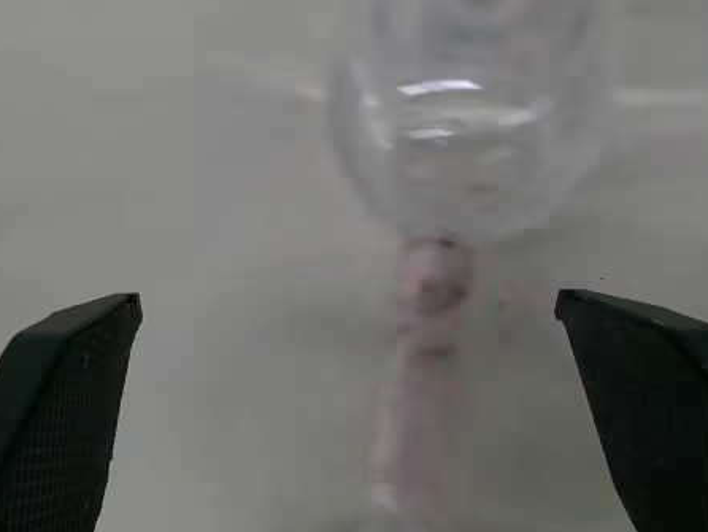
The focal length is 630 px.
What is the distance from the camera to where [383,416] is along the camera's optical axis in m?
0.146

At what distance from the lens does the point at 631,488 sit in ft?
0.284

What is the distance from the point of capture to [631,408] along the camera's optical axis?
3.41 inches

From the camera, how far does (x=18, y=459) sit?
0.190 ft

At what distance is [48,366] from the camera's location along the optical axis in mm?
67

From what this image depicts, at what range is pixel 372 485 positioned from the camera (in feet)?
0.468

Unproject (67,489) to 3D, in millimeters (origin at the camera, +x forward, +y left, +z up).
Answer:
(68, 32, -25)

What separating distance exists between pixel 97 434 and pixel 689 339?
0.074 metres

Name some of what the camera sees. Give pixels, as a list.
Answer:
- wine glass (464, 143)

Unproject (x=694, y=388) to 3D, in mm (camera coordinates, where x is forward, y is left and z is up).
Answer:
(75, -38, -14)

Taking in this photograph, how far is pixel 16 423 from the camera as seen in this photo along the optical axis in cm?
6.0

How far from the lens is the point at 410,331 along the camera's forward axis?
0.502 feet
